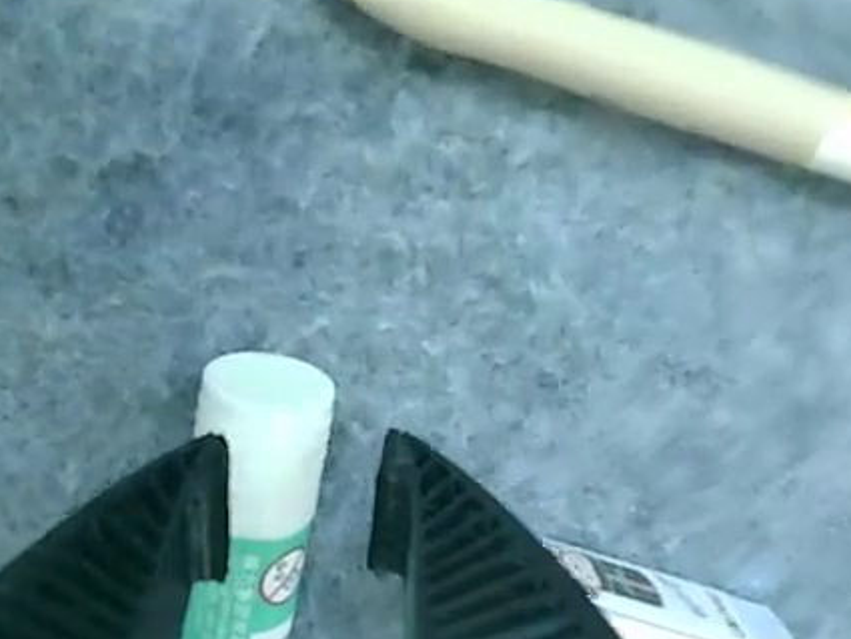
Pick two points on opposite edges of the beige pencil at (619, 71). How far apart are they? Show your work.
Physical size ~ 1.1 cm
Edge pixels: (609, 104), (636, 21)
Size in pixels = sqrt((636 - 609)**2 + (104 - 21)**2) = 87 px
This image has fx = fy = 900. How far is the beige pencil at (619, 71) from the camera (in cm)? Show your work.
Depth = focal length * physical size / size in pixels = 900 * 1.1 / 87 = 11.4 cm
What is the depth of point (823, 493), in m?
0.145
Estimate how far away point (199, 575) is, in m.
0.121
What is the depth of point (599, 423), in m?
0.143
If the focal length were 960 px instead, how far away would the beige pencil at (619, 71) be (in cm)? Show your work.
Depth = focal length * physical size / size in pixels = 960 * 1.1 / 87 = 12.1 cm
